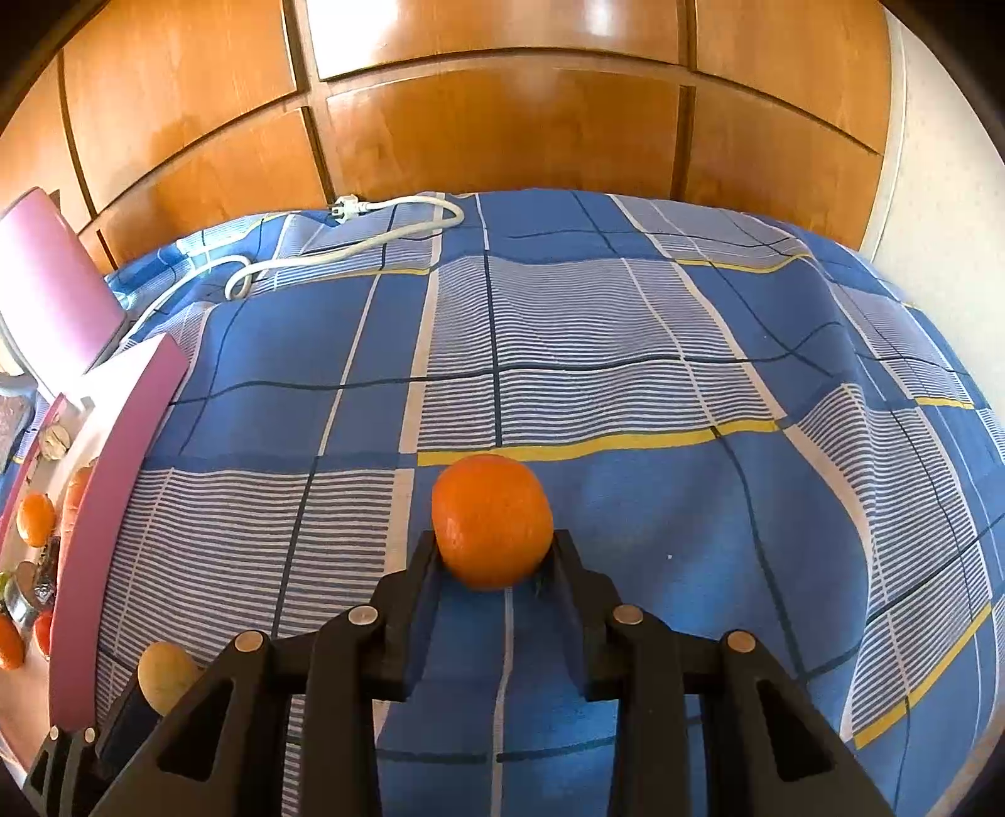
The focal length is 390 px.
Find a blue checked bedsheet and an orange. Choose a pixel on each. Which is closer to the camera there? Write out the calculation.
Blue checked bedsheet: at (748, 432), depth ≈ 14.5 cm
Orange: at (494, 526), depth ≈ 10.6 cm
Depths: 10.6 < 14.5
Closer to the camera: orange
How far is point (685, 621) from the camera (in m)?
0.101
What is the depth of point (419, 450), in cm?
15.4
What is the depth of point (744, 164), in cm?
30.0
